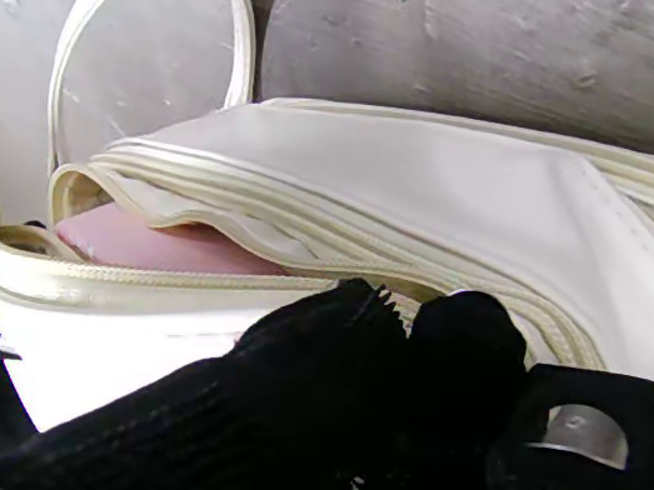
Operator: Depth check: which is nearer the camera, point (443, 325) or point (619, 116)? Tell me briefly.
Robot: Going with point (443, 325).
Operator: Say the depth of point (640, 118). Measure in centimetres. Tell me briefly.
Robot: Approximately 16.5 cm.
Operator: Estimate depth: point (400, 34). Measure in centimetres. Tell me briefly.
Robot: Around 21.7 cm.
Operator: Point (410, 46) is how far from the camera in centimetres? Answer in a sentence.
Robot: I'd say 21.5 cm.
